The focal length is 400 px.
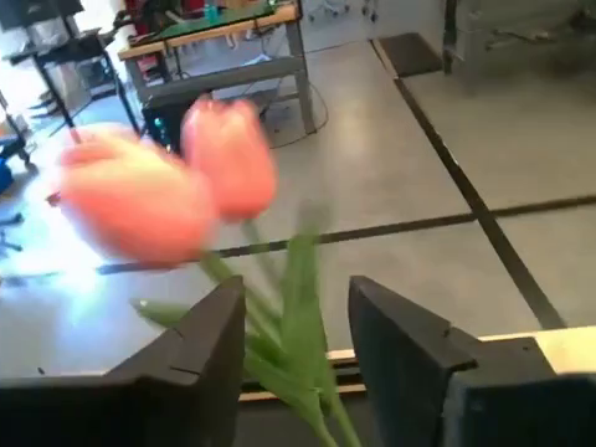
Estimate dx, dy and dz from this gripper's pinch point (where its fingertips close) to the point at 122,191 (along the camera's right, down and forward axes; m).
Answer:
(-0.060, -0.029, 0.019)

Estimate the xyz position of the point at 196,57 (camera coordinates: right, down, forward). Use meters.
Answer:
(-0.883, -1.443, 3.457)

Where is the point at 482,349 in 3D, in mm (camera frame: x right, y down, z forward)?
(31, 21, 70)

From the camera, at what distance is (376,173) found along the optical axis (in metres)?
2.520

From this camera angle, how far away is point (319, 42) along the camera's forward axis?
194.94 inches

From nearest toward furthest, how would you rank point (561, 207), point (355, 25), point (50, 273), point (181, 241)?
point (181, 241) → point (561, 207) → point (50, 273) → point (355, 25)

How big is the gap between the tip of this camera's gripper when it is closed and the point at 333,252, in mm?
1890

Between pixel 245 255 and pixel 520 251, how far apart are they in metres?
1.283

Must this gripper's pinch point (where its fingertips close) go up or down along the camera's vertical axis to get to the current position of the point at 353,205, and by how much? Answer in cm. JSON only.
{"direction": "up", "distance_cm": 12.0}

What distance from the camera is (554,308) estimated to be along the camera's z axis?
4.928ft

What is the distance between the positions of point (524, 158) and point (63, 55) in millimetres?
3339

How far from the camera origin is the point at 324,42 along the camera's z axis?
194.48 inches

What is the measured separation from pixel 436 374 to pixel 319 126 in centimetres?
327.7

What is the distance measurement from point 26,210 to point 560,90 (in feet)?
13.554

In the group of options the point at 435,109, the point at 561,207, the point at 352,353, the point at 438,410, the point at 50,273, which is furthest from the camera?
the point at 435,109

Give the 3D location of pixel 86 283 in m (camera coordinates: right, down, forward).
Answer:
(-1.210, 0.344, 2.217)

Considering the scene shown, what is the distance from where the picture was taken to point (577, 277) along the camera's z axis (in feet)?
5.234

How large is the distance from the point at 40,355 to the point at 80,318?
242 millimetres

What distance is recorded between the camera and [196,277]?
2086mm

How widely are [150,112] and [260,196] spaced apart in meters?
3.139

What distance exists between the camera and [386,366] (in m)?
0.083

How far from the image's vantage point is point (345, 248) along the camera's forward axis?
199.4 centimetres

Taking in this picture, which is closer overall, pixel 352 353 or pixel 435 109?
pixel 352 353

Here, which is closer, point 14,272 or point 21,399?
point 21,399

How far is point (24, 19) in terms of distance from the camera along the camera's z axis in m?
2.886

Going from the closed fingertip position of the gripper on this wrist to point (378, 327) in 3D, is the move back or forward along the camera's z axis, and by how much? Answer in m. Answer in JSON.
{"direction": "back", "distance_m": 0.023}

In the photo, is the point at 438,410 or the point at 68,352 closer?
the point at 438,410
